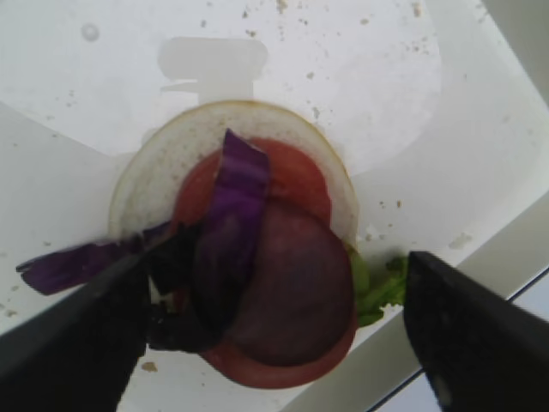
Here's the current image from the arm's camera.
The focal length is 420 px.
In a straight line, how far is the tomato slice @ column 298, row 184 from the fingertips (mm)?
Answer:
~40 millimetres.
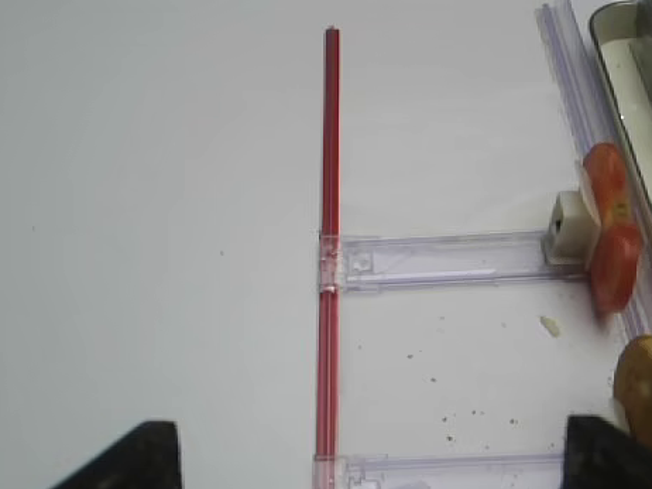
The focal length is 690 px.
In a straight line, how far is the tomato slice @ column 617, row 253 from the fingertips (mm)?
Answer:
~257 millimetres.
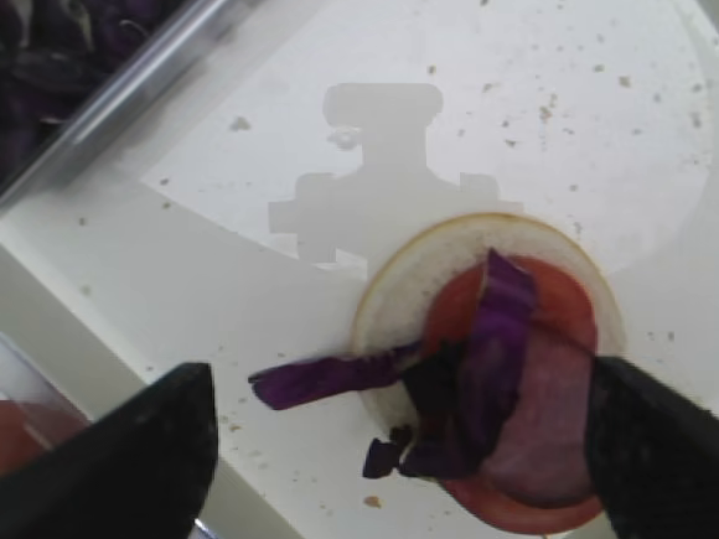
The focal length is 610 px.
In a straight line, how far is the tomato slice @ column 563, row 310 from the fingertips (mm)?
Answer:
~94 millimetres.
